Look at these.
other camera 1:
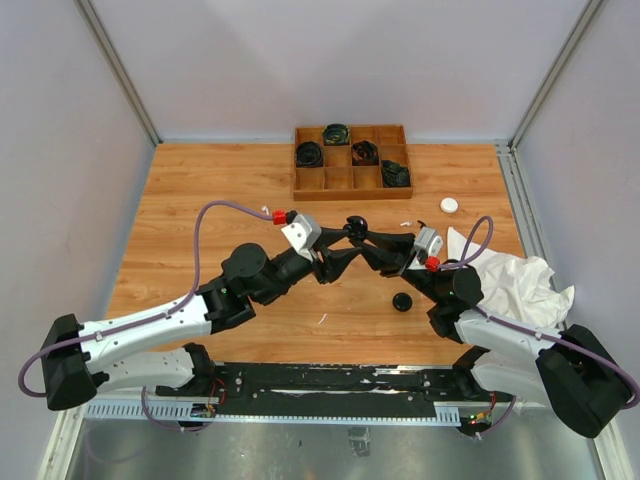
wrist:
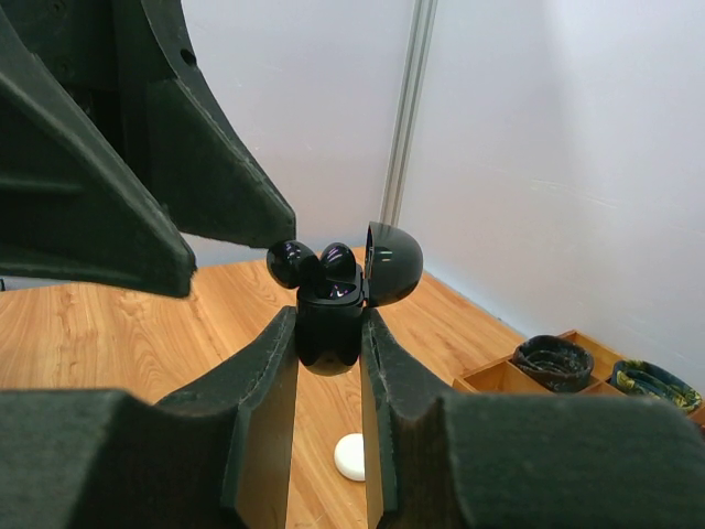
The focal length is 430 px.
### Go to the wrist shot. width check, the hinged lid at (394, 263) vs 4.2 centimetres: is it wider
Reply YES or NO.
NO.

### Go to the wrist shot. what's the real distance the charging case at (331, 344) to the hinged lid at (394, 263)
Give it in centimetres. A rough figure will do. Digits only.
3

